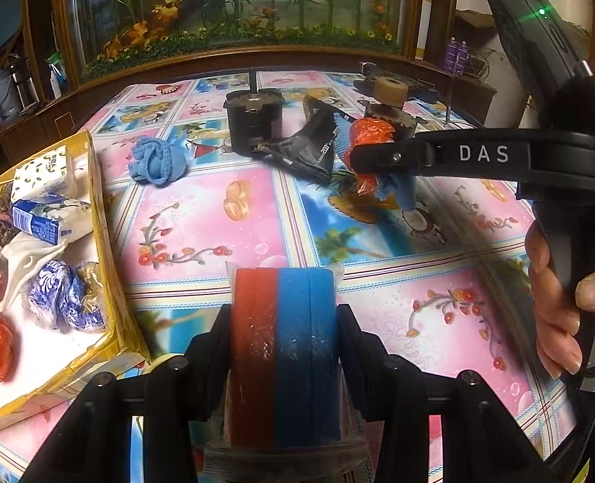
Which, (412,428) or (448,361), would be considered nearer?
(412,428)

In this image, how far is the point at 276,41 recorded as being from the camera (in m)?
1.044

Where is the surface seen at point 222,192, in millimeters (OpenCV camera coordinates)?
(-68, -44, 232)

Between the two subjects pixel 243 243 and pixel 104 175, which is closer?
pixel 243 243

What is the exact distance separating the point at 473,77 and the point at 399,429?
1830 millimetres

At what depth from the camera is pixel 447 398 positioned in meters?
0.064

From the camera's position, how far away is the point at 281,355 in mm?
99

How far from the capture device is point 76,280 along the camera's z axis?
0.411 feet

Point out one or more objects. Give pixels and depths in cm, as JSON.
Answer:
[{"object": "floral tablecloth", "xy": [200, 218], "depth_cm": 20.9}]

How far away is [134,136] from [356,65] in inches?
48.10

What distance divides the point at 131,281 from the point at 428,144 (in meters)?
0.198

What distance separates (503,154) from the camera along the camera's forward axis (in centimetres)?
7.0

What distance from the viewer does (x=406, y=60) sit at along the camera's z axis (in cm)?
111.5

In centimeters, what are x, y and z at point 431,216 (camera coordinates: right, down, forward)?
(12.3, -2.3, 22.4)

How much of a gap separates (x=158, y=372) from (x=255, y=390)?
0.131 ft

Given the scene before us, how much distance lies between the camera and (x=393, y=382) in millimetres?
71

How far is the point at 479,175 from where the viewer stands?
0.272ft

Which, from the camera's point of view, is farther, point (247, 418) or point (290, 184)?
point (290, 184)
